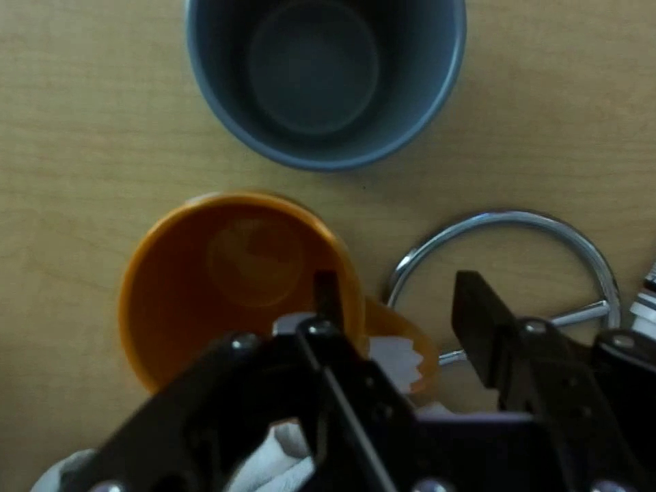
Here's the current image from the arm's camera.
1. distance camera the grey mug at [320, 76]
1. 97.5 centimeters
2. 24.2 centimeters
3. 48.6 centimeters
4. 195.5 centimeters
2
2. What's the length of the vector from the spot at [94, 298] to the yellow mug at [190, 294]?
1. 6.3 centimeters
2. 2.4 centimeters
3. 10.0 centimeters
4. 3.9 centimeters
1
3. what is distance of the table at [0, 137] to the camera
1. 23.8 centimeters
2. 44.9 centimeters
1
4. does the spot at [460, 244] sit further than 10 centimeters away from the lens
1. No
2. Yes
2
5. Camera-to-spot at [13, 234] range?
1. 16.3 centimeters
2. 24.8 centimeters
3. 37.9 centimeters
2
